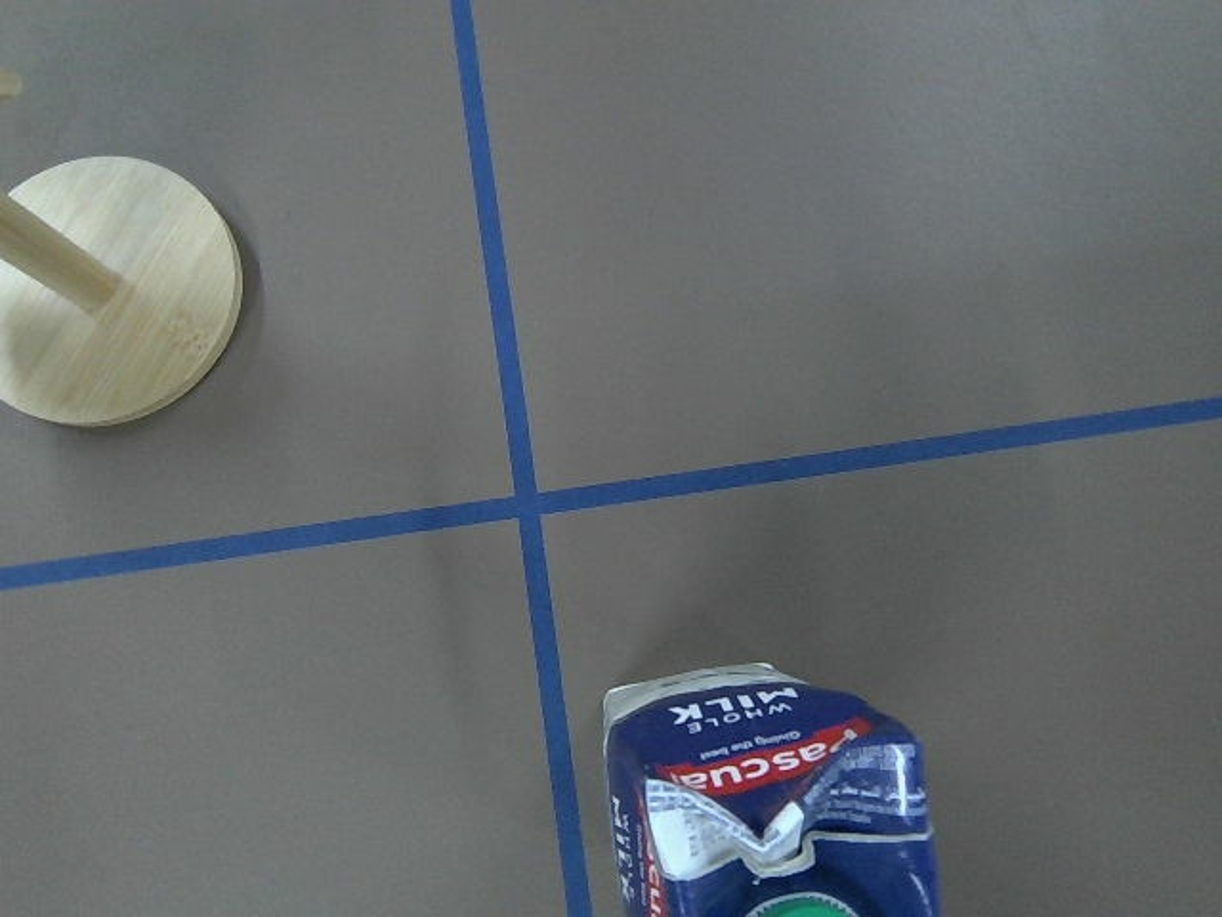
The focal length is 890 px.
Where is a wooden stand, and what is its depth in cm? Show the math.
Pixel: (121, 277)
Opposite edges: (120, 157), (120, 421)
Size in the image = 421 − 157 = 264 px
Physical size ≈ 12.5 cm
Distance from the camera = focal length × physical size / size in the image = 890 × 12.5 / 264 = 42.1 cm
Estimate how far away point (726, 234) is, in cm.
42.1
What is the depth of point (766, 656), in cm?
38.9
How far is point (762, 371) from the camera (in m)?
0.41
